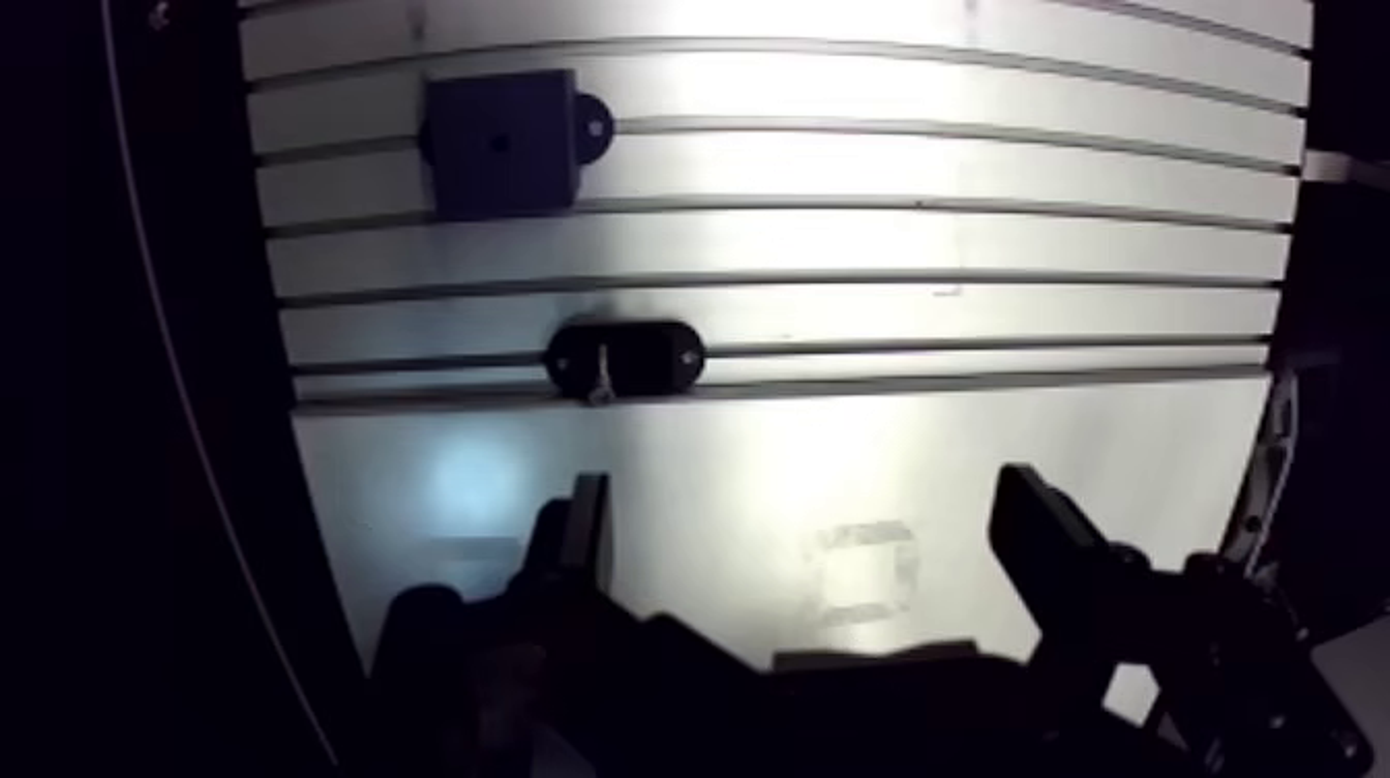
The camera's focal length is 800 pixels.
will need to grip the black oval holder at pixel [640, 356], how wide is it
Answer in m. I'd say 0.051 m.
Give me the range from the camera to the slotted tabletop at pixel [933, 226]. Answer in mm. 496 mm, roughly.
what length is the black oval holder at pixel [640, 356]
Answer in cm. That's around 10.6 cm.
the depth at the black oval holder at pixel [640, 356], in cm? It's 51.4 cm away.
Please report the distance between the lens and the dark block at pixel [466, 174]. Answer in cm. The camera is 40.2 cm from the dark block at pixel [466, 174].
